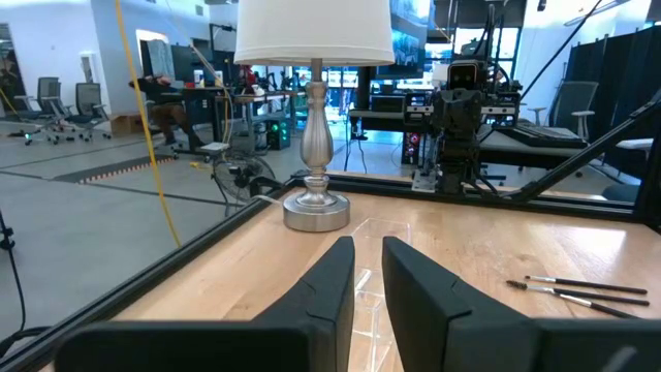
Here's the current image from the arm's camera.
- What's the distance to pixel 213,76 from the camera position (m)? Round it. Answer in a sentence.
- The camera is 4.4 m from pixel 213,76.
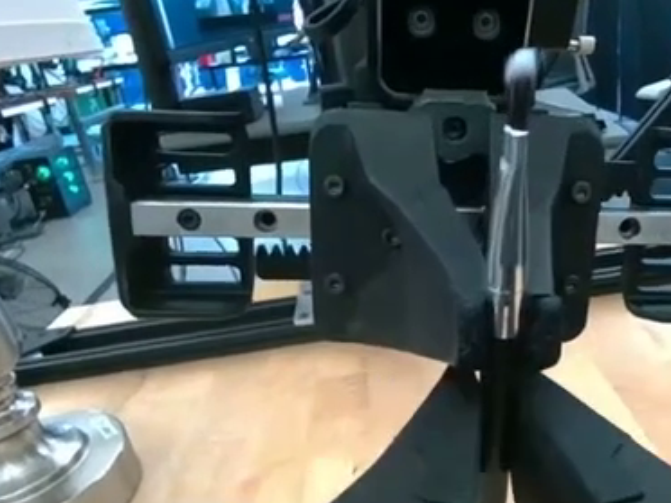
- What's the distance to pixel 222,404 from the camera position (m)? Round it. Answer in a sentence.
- The camera is 0.5 m from pixel 222,404.
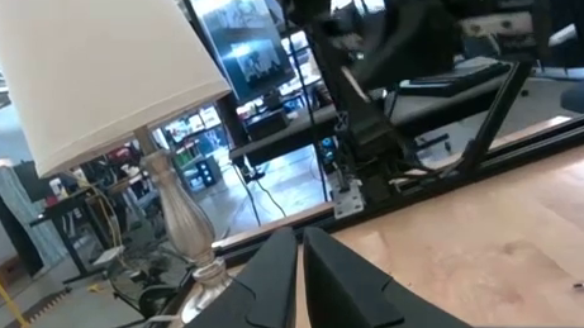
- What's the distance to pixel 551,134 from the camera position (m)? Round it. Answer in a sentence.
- The camera is 0.7 m from pixel 551,134.
